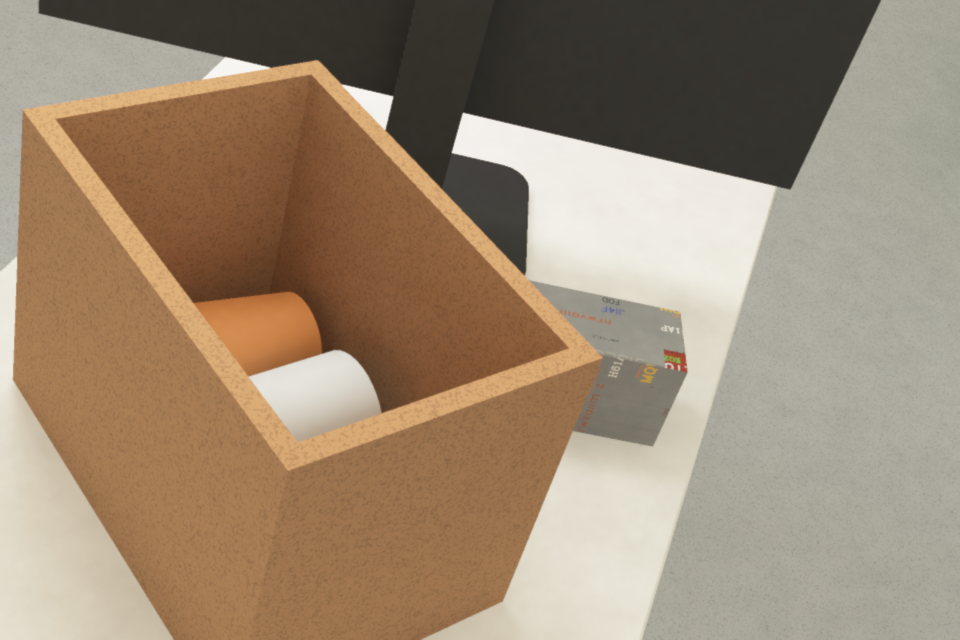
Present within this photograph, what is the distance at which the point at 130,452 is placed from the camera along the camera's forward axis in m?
0.811

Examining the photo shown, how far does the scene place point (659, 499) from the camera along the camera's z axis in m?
1.014

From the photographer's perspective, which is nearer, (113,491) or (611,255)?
(113,491)

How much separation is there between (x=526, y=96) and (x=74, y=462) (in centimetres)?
45.5

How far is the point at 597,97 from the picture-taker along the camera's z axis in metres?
1.115

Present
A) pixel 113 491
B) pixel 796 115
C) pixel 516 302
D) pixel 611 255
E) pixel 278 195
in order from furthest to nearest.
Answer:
pixel 611 255 > pixel 796 115 > pixel 278 195 > pixel 113 491 > pixel 516 302

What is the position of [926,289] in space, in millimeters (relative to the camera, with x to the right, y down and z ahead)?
(888, -61, 2808)

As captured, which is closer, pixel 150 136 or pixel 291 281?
pixel 150 136

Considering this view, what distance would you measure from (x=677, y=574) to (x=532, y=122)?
1.122 m

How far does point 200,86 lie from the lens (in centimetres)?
87.0

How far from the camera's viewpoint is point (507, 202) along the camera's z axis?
122.3 centimetres

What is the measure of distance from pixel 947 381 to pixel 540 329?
6.547ft

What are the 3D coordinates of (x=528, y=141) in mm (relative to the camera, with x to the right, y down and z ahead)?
(45, -167, 1322)

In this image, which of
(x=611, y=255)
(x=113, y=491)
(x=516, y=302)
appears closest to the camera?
(x=516, y=302)

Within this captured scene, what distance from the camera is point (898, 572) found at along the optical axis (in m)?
2.202

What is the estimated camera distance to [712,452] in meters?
2.303

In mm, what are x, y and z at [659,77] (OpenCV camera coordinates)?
(140, -189, 1101)

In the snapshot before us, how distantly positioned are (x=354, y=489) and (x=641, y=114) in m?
0.523

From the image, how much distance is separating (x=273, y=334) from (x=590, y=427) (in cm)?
25.3

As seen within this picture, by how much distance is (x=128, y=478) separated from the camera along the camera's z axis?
0.824m

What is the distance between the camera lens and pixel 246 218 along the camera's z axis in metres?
0.964

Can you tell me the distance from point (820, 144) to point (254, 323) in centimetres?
241.7
